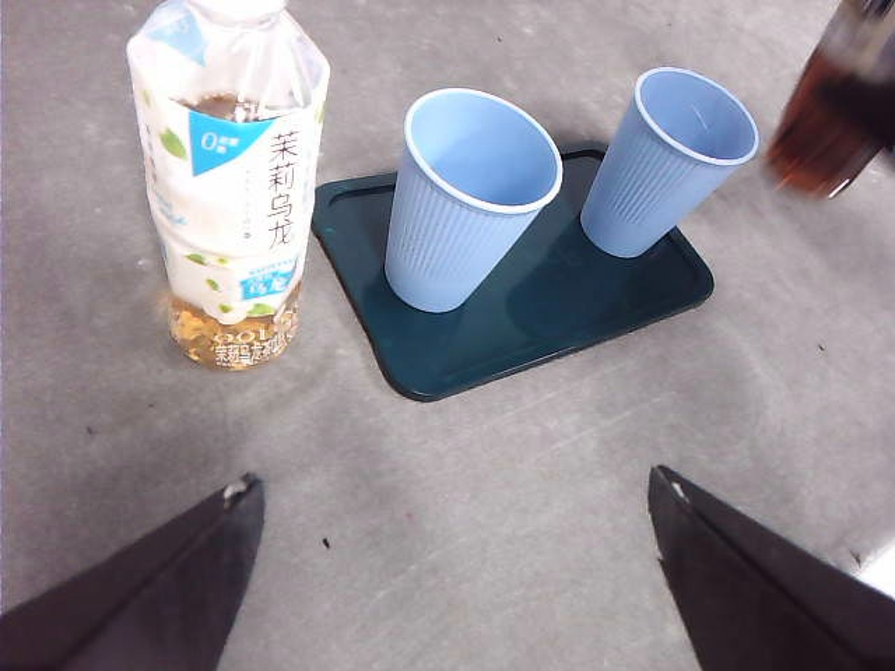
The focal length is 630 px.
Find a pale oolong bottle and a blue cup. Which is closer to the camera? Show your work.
Pale oolong bottle: pixel (228, 76), depth: about 19.8 cm
Blue cup: pixel (666, 167), depth: about 38.0 cm
Comparison: 19.8 < 38.0
Closer to the camera: pale oolong bottle
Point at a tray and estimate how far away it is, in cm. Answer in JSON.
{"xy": [557, 297], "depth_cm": 42.1}
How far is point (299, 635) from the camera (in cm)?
27.9
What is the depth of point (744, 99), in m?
0.636
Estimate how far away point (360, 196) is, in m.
0.414
